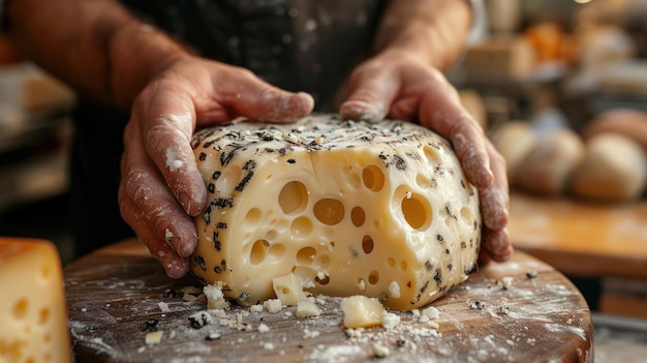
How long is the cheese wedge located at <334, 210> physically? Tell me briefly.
7.1 inches.
